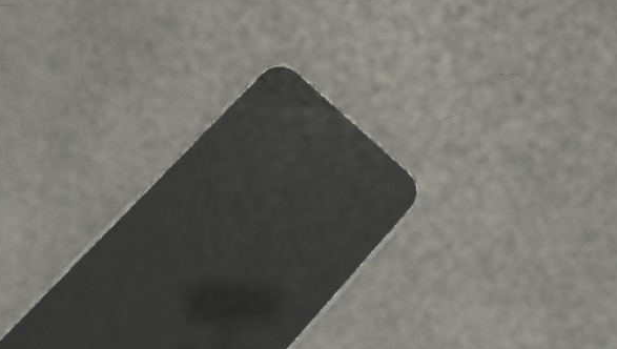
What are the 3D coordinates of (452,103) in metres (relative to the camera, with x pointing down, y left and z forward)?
(-0.028, -0.057, 0.253)

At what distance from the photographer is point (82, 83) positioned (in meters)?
0.237

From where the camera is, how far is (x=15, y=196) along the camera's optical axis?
226 mm

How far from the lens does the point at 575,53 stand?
263mm

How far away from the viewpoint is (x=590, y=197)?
25.2 centimetres

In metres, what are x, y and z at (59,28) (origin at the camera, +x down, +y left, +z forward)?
(-0.055, 0.095, 0.240)

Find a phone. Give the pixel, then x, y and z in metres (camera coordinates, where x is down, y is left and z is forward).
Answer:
(203, 272), at (0.034, 0.037, 0.221)

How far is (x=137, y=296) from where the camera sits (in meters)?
0.217

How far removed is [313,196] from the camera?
0.231 m

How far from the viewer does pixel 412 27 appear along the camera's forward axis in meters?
0.257

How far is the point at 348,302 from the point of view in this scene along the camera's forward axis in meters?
0.233
